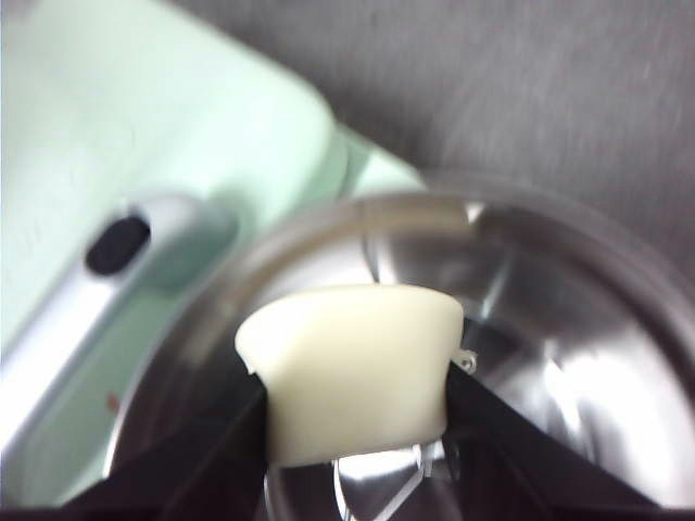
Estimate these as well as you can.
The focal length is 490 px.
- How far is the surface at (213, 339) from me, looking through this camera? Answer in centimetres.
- 13.6 centimetres
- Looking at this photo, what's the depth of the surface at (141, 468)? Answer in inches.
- 3.0 inches
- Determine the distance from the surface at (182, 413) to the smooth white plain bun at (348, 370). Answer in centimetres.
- 6.2 centimetres
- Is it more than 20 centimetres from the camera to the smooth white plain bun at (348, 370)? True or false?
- false
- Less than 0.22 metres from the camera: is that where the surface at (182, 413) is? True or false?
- true
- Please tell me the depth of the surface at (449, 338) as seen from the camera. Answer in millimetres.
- 110 millimetres
